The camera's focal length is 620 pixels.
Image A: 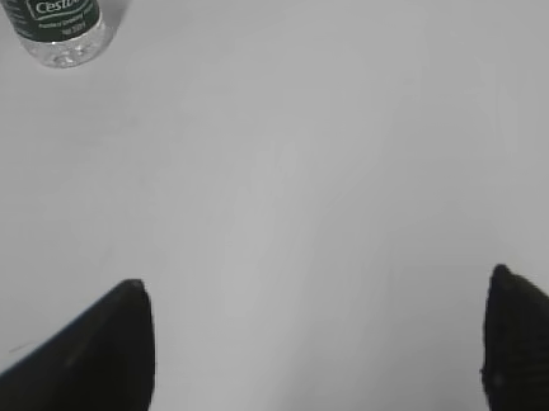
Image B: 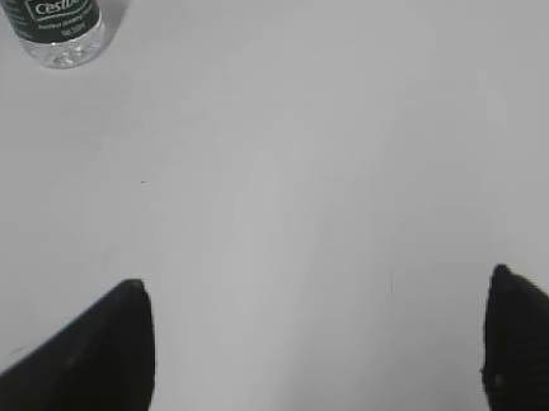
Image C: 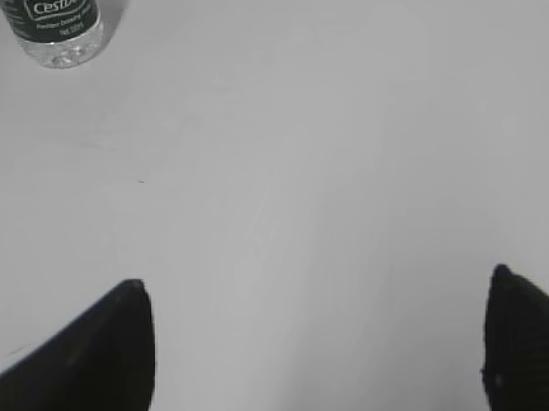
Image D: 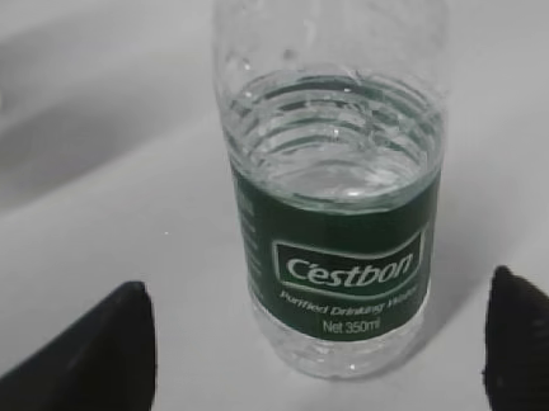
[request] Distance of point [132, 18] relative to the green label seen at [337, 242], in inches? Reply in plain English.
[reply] roughly 13.0 in
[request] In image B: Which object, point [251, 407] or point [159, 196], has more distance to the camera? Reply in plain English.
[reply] Looks like point [159, 196].
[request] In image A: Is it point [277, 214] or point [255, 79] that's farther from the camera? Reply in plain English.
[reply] Point [255, 79] is further.
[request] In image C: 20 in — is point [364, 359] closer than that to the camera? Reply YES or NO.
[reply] YES.
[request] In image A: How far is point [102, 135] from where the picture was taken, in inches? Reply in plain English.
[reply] It's 17.3 in away.
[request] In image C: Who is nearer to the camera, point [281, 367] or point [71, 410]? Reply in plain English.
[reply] Point [71, 410] sits closer.
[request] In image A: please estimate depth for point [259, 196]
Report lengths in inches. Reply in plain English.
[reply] About 15.8 in.
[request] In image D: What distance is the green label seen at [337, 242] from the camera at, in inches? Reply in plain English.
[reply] Approximately 6.2 in.
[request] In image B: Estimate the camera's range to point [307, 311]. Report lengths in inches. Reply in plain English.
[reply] It's about 14.0 in away.
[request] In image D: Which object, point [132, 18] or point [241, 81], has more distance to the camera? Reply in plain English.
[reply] It's point [132, 18].
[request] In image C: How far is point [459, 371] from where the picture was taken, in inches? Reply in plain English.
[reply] Depth: 13.0 in.
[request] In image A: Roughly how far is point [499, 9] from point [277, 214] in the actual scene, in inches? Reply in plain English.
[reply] My estimate is 10.2 in.
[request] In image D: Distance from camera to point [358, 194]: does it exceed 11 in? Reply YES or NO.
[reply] NO.
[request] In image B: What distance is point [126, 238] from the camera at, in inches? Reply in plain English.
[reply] The depth is 15.5 in.
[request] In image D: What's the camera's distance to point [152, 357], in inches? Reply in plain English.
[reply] Maybe 4.8 in.
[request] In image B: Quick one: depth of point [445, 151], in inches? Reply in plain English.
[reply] The depth is 16.2 in.
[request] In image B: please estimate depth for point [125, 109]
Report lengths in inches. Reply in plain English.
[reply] 17.8 in from the camera.
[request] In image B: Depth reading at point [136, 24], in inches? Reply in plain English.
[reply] I'd say 19.7 in.
